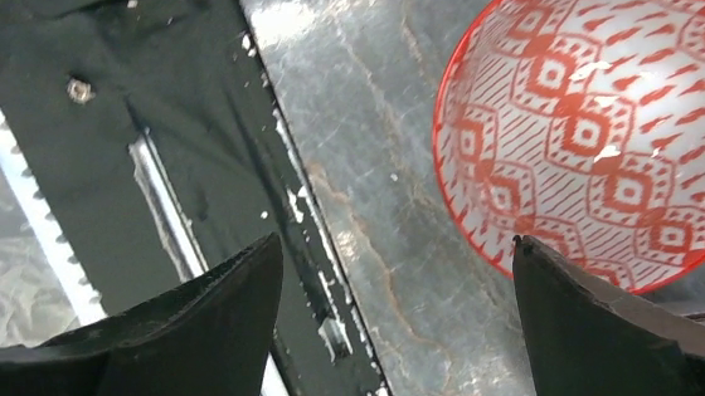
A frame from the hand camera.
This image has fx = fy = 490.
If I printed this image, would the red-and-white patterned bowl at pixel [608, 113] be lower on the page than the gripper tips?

no

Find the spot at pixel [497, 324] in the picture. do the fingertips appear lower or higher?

higher

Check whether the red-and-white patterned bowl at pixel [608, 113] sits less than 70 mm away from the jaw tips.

no

